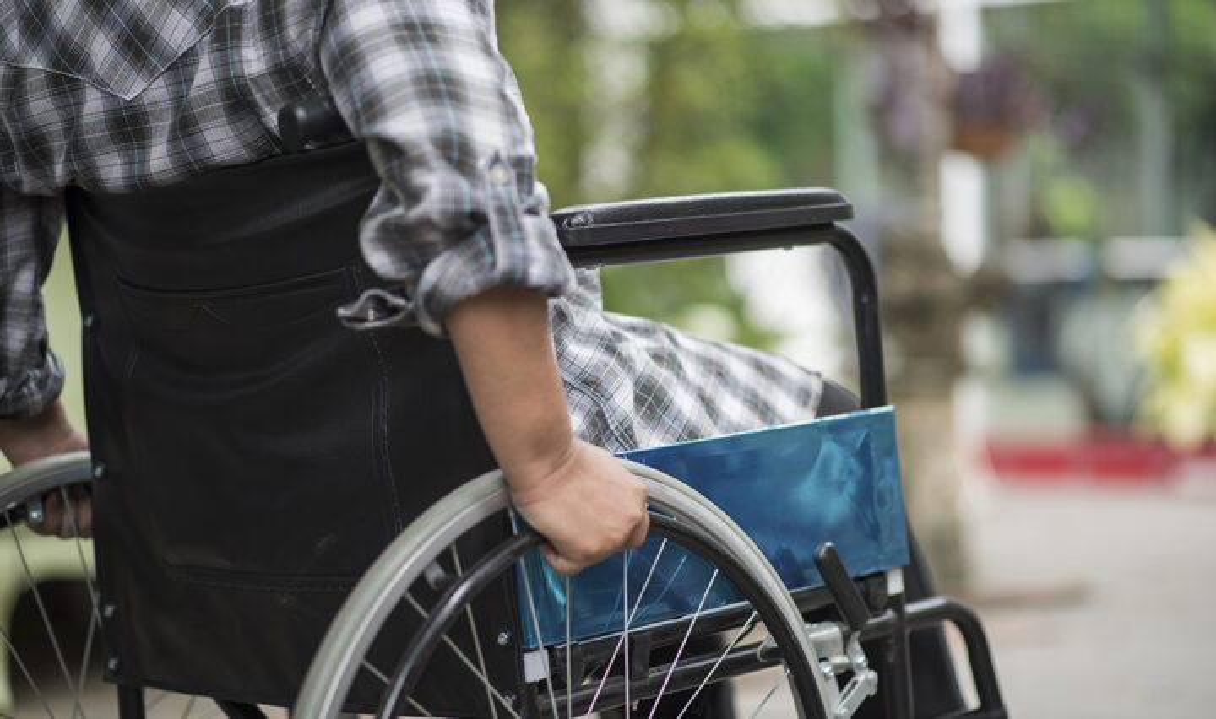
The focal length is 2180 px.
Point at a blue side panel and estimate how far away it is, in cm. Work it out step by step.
Position in the image: (764, 505)
Endpoints: (521, 620), (895, 458)
Size in the image = sqrt((895 - 521)^2 + (620 - 458)^2) = 408 px
Actual size: about 31.0 cm
Depth = focal length * actual size / size in the image = 2180 * 31.0 / 408 = 165.6 cm
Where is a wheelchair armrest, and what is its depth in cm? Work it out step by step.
Position in the image: (694, 225)
Endpoints: (559, 235), (850, 208)
Size in the image = sqrt((850 - 559)^2 + (235 - 208)^2) = 292 px
Actual size: about 21.3 cm
Depth = focal length * actual size / size in the image = 2180 * 21.3 / 292 = 159.0 cm
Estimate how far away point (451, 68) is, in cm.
137.8
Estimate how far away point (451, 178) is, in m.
1.36
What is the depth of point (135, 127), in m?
1.50
